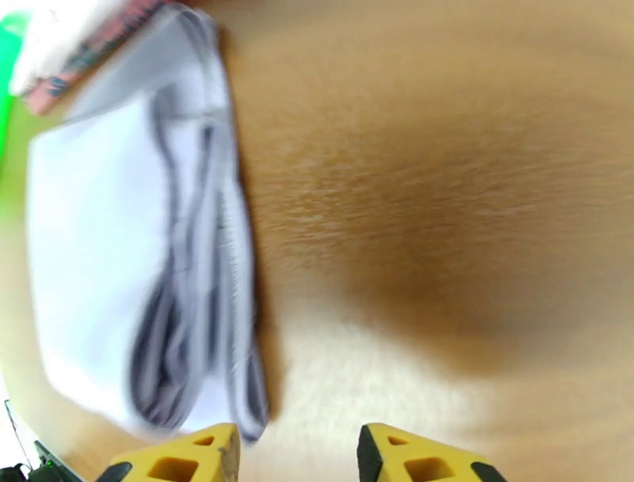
**Point (304,132) — depth?**
0.141 meters

**How far are point (570,308) and the shirt at pixel (102,254) from each other?**
0.259 meters

**Is the shirt at pixel (102,254) further back in the scene than point (394,43)?**
yes

**From this vantage point, how far off is point (32,250)?**
0.244 meters

